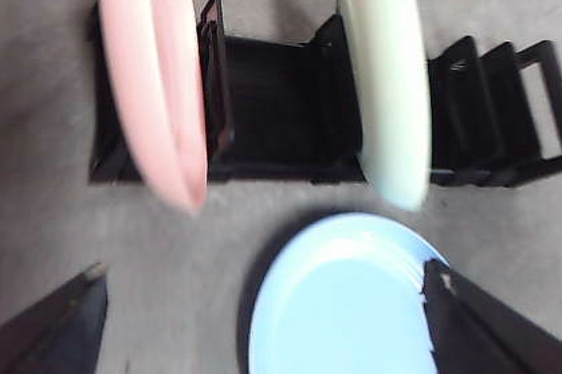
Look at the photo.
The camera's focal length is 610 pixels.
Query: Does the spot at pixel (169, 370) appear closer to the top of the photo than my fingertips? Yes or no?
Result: no
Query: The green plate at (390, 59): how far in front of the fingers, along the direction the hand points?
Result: 0.221 metres
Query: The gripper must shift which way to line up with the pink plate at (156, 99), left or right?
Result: left
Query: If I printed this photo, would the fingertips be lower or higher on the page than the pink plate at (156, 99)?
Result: lower
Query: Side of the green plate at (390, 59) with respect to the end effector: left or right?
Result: right
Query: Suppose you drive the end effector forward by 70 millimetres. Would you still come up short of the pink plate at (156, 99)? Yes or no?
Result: yes
